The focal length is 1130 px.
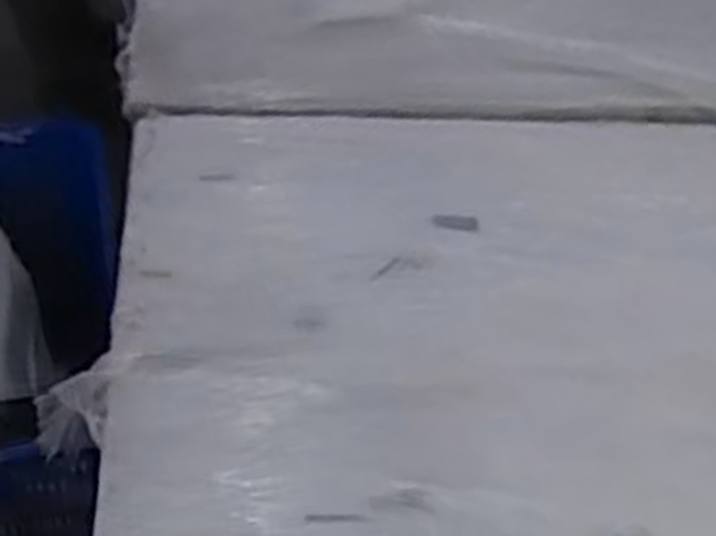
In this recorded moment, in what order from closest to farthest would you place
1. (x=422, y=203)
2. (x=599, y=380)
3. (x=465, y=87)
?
(x=599, y=380), (x=422, y=203), (x=465, y=87)

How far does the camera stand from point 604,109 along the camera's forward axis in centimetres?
141.4

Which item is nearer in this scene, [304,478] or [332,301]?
[304,478]

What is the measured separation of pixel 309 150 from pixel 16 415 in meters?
0.484

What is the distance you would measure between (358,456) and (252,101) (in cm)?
51.4

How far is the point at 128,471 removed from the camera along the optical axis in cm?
98.5

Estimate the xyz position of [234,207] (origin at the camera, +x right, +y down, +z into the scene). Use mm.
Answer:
(-135, -66, 1232)

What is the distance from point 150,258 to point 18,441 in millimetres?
314

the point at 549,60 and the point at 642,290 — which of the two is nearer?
the point at 642,290

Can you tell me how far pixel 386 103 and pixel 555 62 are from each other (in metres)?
0.237

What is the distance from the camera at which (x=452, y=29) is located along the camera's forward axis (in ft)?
4.791

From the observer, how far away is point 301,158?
1.286m

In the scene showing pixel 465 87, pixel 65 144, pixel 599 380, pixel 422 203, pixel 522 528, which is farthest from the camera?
pixel 65 144

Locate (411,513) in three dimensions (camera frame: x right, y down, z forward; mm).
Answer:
(47, 213, 977)

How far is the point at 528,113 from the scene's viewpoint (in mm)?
1390

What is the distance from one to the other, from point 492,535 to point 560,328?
0.820 ft

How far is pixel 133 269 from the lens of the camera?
3.778 ft

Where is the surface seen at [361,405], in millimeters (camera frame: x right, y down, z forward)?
(3, 129, 1056)

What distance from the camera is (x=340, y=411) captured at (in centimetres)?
104.9

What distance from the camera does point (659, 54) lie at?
4.897 feet

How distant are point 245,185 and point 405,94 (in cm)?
24.6

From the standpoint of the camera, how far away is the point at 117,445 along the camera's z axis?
100.2cm
